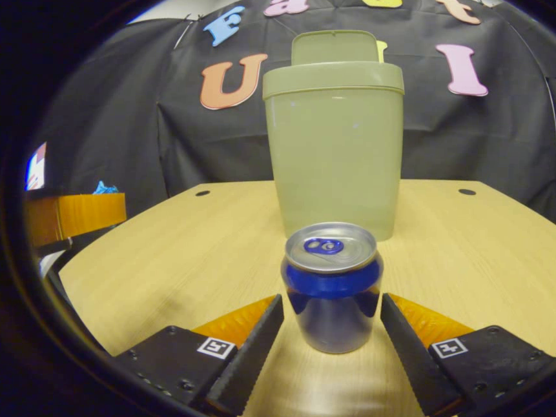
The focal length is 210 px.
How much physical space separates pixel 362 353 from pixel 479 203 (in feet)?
1.645

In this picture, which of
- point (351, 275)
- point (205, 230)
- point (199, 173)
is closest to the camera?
point (351, 275)

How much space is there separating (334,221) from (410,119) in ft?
1.895

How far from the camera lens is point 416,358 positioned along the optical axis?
0.055 m

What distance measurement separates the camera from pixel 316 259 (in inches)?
4.42

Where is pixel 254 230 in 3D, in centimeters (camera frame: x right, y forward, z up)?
(-4.7, 39.2, -4.6)

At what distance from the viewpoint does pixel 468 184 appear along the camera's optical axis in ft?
1.520

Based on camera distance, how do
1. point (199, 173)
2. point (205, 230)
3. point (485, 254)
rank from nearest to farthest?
point (485, 254)
point (205, 230)
point (199, 173)

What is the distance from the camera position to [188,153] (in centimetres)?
91.5

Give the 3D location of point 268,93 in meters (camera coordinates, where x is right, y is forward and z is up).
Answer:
(-0.024, 0.241, 0.173)

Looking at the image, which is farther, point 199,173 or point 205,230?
point 199,173

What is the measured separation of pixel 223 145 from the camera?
83.8 centimetres

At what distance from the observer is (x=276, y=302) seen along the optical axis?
0.450 feet

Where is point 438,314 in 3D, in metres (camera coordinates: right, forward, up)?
(0.091, 0.081, -0.075)

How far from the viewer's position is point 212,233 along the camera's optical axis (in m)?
0.404

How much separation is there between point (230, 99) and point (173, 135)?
369 millimetres

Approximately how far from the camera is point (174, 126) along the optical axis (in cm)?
86.6

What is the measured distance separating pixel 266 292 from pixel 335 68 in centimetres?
32.3

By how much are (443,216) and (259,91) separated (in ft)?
2.677

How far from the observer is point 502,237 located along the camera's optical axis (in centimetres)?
18.8

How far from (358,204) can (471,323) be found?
0.768ft

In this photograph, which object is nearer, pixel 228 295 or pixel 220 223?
pixel 228 295
